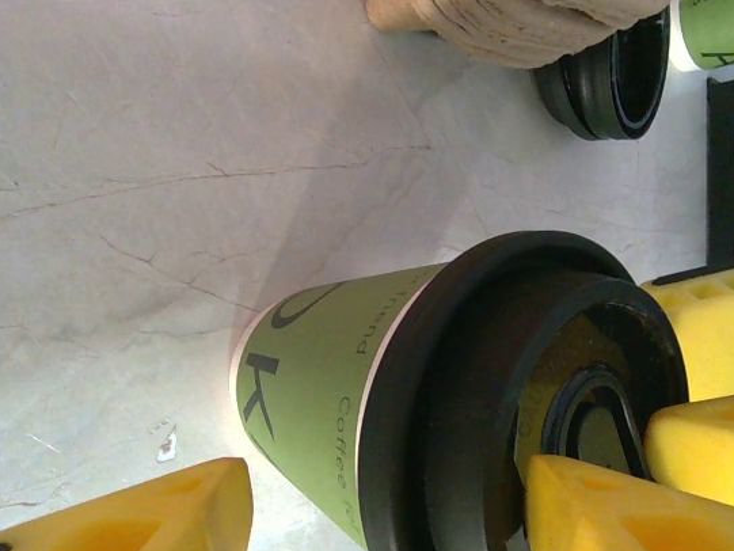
Give the 3D distance separating pixel (612, 231) and the loose black lid at (613, 79).
[A] 5.0 cm
[B] 7.5 cm
[C] 16.6 cm
[D] 11.1 cm
Answer:
[D] 11.1 cm
Quick one: pixel (612, 231) or the loose black lid at (613, 79), which is farther out from the camera?
[A] the loose black lid at (613, 79)
[B] pixel (612, 231)
Answer:
[B] pixel (612, 231)
Compute the depth of pixel (50, 401) in camera coordinates.
[A] 33.5 cm
[B] 7.1 cm
[C] 15.5 cm
[D] 72.5 cm
Answer:
[C] 15.5 cm
How far into the scene is pixel (327, 255), counting from the camera?
[A] 11.0 cm
[B] 39.9 cm
[C] 20.9 cm
Answer:
[C] 20.9 cm
How far is pixel (399, 156) from where the picture was taken?
[A] 11.0 cm
[B] 48.6 cm
[C] 23.1 cm
Answer:
[C] 23.1 cm
Could you estimate how far pixel (12, 432) is from the camera?
[A] 10.3 cm
[B] 14.9 cm
Answer:
[B] 14.9 cm
